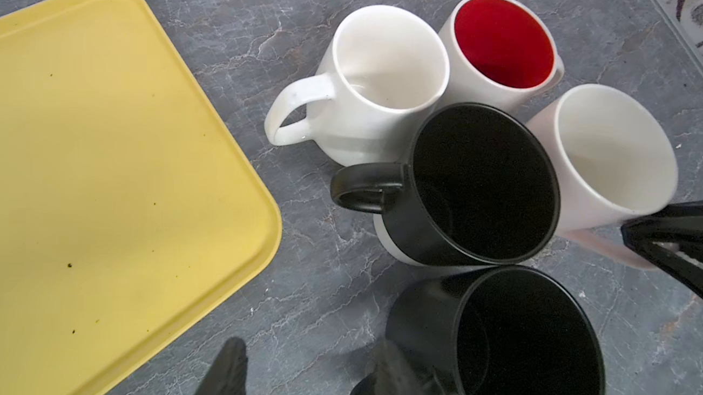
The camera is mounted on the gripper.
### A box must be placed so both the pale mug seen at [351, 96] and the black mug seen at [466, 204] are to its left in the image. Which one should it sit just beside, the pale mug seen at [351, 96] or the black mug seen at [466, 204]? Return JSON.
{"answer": "the black mug"}

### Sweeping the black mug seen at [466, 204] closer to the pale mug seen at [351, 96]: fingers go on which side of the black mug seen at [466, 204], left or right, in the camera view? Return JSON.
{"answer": "right"}

